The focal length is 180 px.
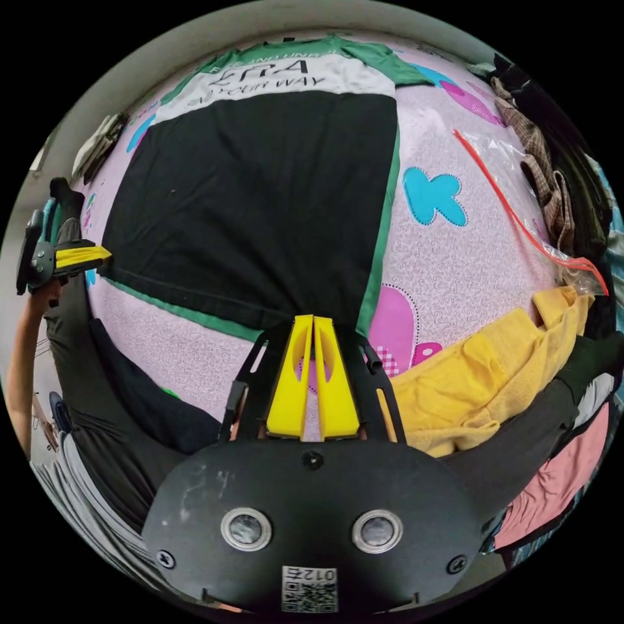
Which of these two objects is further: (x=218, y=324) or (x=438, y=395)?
(x=218, y=324)

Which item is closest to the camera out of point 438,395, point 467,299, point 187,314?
point 438,395

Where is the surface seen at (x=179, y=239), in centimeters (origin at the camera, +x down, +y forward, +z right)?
(-12.0, 22.1, -20.2)

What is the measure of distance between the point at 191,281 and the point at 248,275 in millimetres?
95

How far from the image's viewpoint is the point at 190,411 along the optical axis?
250 millimetres

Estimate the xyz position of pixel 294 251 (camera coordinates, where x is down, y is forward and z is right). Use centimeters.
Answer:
(-8.1, 21.1, -2.2)

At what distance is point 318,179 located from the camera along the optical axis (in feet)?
0.641

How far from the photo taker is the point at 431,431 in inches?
5.58

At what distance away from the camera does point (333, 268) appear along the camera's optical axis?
0.684 feet

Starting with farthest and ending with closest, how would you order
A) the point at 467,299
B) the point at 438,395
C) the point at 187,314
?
1. the point at 187,314
2. the point at 467,299
3. the point at 438,395

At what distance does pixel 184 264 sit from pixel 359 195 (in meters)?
0.258

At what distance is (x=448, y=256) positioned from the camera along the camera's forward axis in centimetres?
19.5

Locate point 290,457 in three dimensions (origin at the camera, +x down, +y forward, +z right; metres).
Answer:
(0.041, 0.045, -0.006)

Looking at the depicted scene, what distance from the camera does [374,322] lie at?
21.7cm

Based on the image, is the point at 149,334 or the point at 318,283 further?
the point at 149,334

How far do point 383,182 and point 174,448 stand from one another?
0.564m

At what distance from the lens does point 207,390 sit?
256 mm

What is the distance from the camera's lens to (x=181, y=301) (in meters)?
0.234

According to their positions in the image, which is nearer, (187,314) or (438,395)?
(438,395)

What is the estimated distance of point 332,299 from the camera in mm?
212

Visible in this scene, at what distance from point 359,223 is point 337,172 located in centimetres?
7.8

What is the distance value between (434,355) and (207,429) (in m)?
0.369

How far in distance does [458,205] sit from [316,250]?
22.0cm
